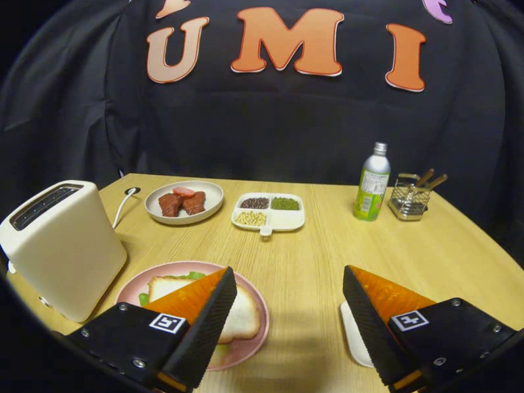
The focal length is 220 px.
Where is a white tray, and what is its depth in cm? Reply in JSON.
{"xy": [353, 336], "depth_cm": 18.7}
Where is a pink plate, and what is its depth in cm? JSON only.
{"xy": [259, 296], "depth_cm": 23.5}
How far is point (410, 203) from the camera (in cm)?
47.9
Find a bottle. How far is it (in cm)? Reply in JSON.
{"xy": [372, 183], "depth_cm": 45.1}
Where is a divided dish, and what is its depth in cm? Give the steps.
Location: (267, 210)
Edges: (232, 214), (305, 214)
Size in the image = 305 - 232 = 73 px
Actual size ≈ 17.0 cm
Depth = focal length · actual size / size in the image = 220 · 17.0 / 73 = 51.2 cm
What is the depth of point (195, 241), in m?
0.38
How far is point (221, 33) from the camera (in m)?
0.56
